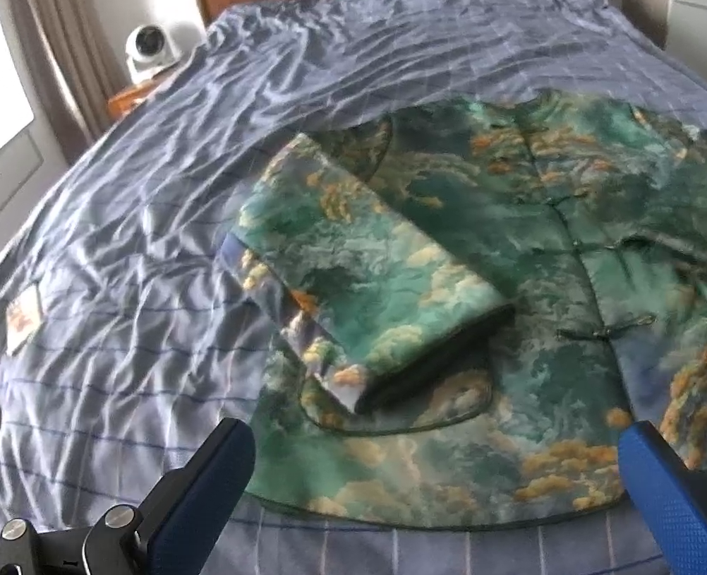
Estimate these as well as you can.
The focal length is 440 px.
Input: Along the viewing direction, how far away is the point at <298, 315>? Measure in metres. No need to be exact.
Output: 0.33 metres.
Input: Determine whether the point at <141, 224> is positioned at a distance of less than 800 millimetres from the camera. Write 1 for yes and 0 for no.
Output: 1
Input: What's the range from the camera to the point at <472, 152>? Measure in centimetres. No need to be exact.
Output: 52 centimetres.
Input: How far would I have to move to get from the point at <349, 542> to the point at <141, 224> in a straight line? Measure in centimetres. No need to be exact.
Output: 51 centimetres.
